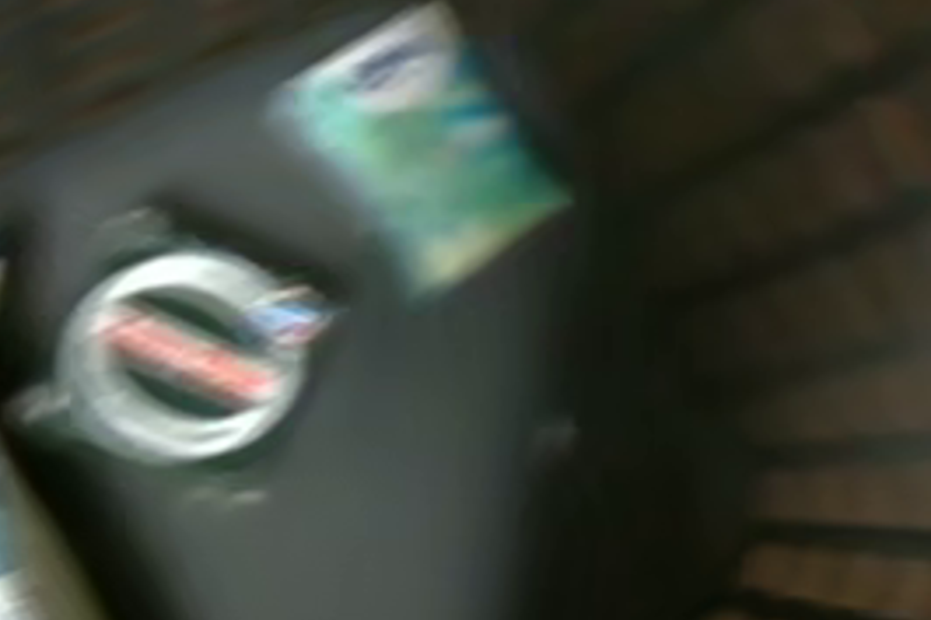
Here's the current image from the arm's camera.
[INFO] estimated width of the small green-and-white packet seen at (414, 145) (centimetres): 5.6
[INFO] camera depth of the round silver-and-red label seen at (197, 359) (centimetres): 34.2
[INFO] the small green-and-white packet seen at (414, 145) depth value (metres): 0.372
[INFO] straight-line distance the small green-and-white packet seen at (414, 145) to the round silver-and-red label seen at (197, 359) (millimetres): 97
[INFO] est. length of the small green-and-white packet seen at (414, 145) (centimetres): 8.1
